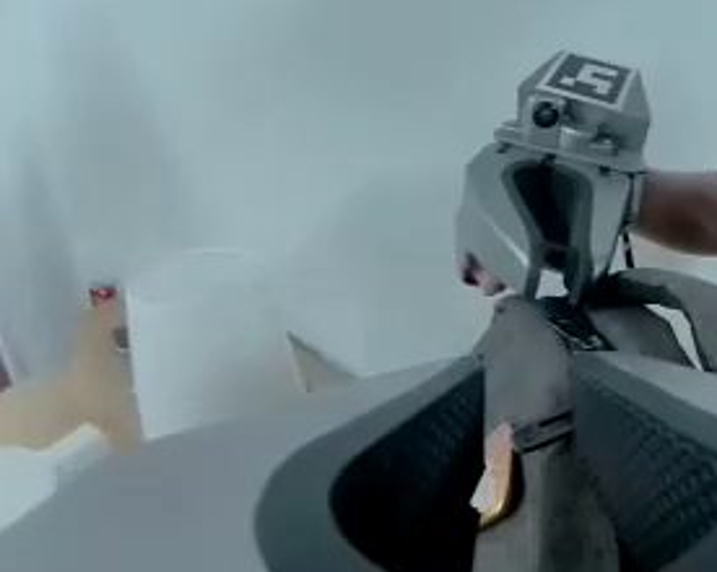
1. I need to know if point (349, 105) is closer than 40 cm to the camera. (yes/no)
No
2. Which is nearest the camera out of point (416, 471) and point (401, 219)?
Point (416, 471)
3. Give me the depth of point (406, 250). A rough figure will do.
61 cm
